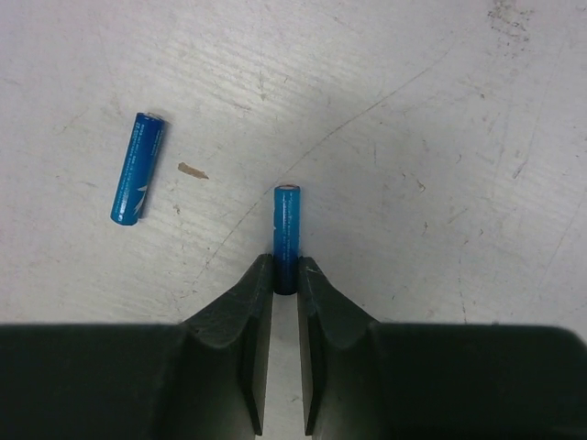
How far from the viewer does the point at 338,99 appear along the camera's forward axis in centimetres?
13.6

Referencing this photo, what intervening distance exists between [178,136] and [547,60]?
0.141 m

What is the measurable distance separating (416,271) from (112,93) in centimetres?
14.1

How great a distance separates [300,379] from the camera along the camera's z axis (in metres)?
0.165

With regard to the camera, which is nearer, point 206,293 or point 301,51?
point 301,51

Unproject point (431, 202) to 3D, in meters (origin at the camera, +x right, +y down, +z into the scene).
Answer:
(0.056, -0.007, 0.145)

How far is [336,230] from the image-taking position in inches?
5.84

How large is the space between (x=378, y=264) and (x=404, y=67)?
7.8 centimetres

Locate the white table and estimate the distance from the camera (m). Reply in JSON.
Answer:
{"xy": [440, 137], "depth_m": 0.139}

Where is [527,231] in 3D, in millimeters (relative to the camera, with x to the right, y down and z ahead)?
(97, 5, 147)

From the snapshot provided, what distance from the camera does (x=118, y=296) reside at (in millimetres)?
157

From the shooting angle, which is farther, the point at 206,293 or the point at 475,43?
the point at 206,293

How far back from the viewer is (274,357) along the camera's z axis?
6.40 inches

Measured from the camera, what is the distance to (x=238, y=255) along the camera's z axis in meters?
0.151

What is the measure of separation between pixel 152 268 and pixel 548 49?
0.176 meters

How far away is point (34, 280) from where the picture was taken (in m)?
0.156

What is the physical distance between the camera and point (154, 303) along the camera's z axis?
157 millimetres
